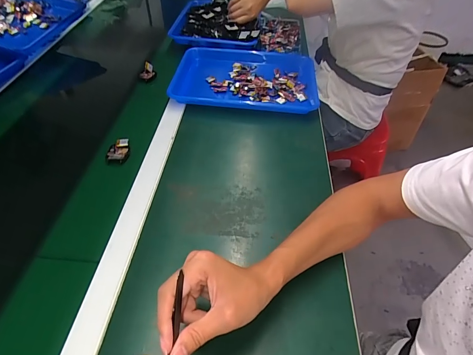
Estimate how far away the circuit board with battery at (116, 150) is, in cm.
57.8
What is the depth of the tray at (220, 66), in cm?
76.0
